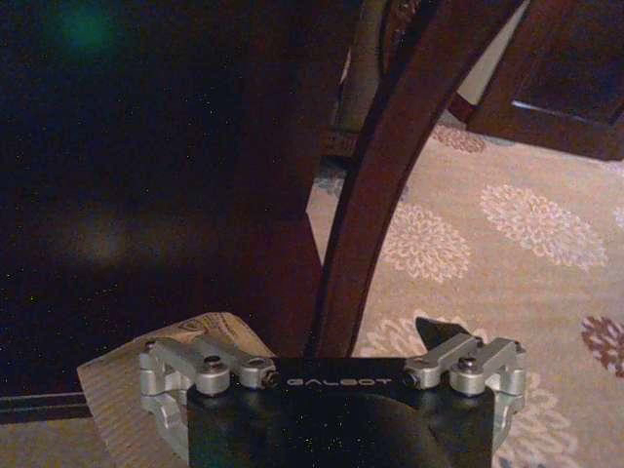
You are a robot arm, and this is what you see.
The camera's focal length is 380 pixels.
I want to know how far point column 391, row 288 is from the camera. 91.1 cm.
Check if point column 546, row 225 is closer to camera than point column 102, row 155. No.
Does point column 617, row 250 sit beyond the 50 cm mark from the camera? Yes.
